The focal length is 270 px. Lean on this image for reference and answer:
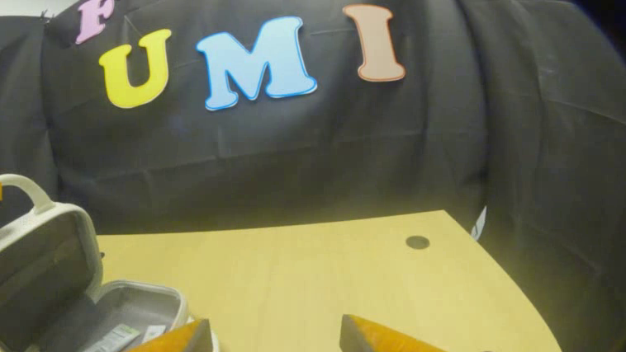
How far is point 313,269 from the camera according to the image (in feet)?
1.620

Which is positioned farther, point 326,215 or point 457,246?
point 326,215

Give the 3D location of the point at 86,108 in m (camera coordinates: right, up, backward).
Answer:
(-0.881, 0.358, -0.739)

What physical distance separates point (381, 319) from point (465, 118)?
0.731 meters

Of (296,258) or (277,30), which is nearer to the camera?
(296,258)

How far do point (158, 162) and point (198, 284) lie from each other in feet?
1.798

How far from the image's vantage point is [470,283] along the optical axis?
1.313 ft

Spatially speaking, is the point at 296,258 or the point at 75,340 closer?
the point at 75,340

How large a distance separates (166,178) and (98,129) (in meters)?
0.395

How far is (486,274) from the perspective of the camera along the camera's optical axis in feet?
1.346

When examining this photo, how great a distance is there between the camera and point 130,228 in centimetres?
82.9

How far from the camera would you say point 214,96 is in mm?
763

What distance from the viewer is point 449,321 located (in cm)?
32.4

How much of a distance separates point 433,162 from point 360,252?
0.452 m

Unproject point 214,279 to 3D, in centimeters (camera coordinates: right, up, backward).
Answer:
(-19.7, -23.6, -47.0)

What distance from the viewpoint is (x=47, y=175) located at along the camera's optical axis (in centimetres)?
70.0

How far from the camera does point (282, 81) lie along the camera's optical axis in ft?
2.487
